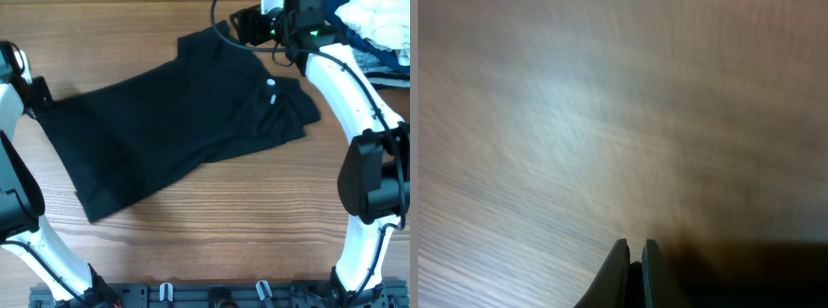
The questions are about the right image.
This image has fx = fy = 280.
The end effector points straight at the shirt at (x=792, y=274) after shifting 7cm right and 4cm down.
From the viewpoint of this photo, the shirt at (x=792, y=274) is 13cm away.
